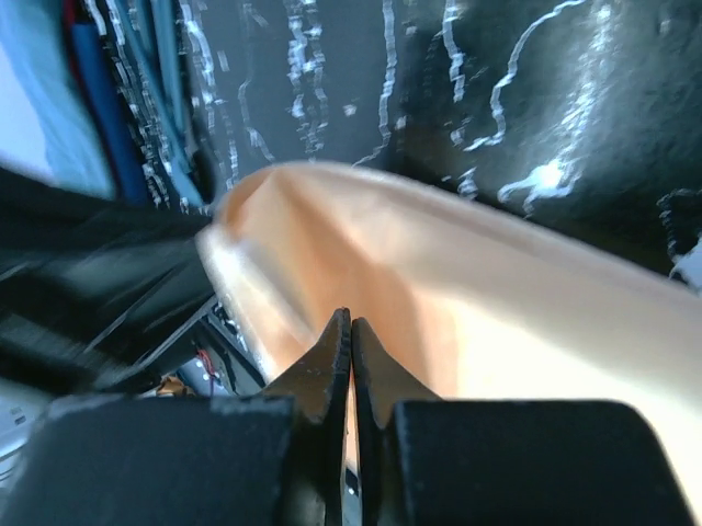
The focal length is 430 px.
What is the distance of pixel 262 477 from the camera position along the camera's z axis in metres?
0.032

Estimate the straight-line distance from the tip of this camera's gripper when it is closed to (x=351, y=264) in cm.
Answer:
2.8

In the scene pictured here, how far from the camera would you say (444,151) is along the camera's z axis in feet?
0.469

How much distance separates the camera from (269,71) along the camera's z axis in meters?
0.200

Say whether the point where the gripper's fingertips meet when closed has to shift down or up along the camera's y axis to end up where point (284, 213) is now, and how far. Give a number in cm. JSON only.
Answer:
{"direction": "up", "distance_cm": 4.1}

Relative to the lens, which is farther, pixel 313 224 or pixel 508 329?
pixel 313 224

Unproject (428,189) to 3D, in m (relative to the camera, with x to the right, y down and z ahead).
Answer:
(0.026, -0.028, 0.154)

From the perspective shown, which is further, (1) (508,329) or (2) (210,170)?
(2) (210,170)

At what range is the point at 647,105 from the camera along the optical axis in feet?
0.311

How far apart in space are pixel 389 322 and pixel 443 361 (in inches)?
1.01

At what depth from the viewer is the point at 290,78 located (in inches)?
7.47

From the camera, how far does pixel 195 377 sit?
0.739 meters

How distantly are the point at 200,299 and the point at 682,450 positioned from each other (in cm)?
17.1

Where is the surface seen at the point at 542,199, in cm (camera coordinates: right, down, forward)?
(5.4, -2.0, 12.3)

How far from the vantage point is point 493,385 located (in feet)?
0.523

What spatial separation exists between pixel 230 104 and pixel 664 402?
23.8cm

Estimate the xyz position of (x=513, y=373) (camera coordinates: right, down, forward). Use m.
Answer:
(0.056, 0.037, 0.150)

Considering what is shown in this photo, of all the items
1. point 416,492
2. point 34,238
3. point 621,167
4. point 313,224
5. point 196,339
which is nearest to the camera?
point 416,492

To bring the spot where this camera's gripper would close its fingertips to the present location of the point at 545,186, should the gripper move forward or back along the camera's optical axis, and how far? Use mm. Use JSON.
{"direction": "back", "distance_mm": 28}

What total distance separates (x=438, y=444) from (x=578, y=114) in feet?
0.338

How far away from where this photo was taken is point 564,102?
108 millimetres

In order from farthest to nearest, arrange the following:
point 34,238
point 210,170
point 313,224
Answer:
point 210,170, point 313,224, point 34,238

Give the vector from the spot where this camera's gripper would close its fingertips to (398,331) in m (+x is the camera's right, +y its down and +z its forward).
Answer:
(0.019, 0.006, 0.021)

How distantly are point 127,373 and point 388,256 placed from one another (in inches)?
4.50

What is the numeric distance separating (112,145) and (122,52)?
10.1cm

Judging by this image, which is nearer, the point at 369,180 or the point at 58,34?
the point at 369,180

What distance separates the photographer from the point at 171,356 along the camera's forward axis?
0.550 metres
